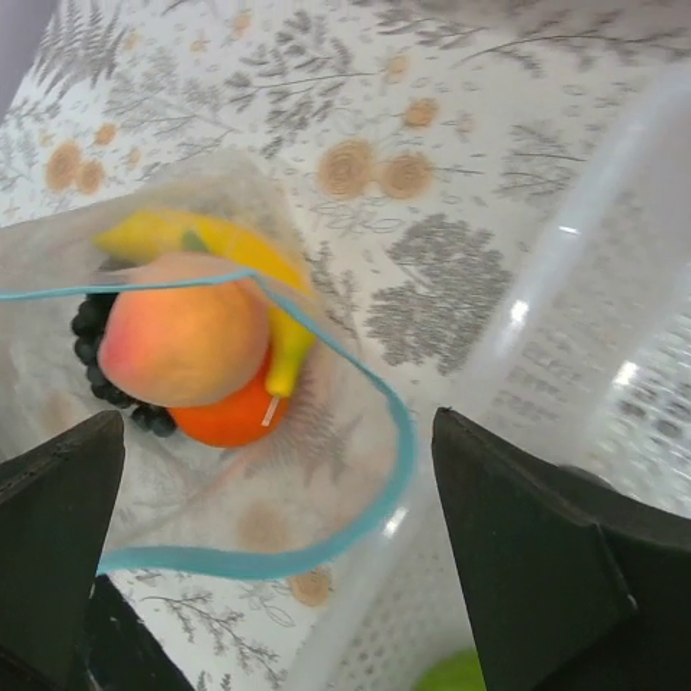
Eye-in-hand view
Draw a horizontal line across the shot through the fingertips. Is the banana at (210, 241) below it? No.
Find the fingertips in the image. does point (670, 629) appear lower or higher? Lower.
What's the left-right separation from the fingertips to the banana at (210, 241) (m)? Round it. 0.04 m to the left.
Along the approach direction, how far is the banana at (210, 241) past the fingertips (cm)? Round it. 17 cm.
